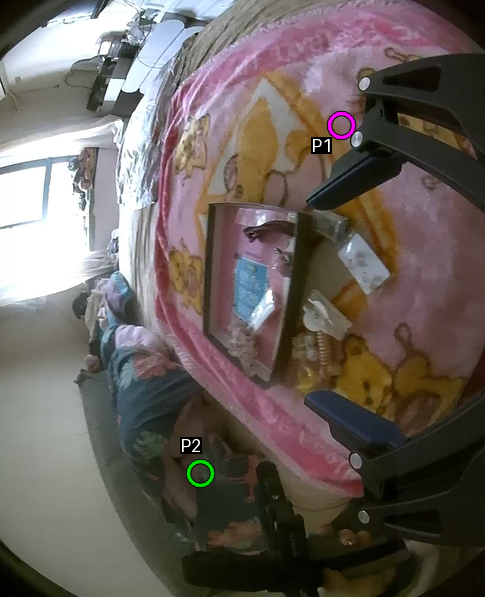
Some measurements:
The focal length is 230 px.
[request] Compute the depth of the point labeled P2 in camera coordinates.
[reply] Looking through the camera, the point labeled P2 is about 565 mm away.
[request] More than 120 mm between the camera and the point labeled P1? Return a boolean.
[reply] true
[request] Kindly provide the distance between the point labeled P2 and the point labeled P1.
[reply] The segment joining the point labeled P2 and the point labeled P1 has a length of 897 mm.
